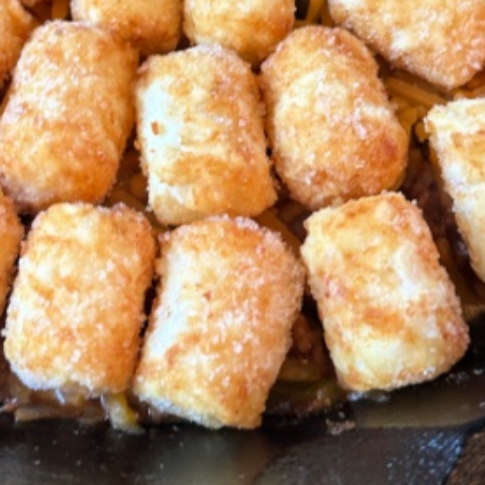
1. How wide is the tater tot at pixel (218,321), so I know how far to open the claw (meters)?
0.020 meters
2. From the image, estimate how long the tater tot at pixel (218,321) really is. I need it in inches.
1.2 inches
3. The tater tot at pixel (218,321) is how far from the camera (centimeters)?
21.1 centimeters
